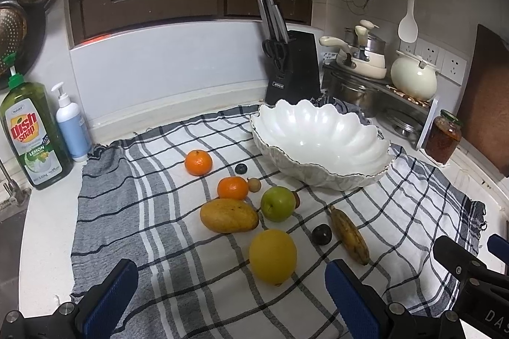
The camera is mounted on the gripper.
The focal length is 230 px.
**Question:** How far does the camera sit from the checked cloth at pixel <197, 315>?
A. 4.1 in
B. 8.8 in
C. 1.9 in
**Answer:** B.

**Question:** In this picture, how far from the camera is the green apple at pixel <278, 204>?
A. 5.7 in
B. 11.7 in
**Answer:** B.

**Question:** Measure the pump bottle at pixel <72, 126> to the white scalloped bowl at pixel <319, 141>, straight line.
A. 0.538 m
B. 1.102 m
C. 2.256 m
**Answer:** A.

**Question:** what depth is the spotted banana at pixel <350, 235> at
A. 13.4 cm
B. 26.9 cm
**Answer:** B.

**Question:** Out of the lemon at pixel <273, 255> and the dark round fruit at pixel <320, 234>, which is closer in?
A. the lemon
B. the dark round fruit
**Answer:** A.

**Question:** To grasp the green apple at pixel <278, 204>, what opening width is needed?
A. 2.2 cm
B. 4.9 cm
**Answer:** B.

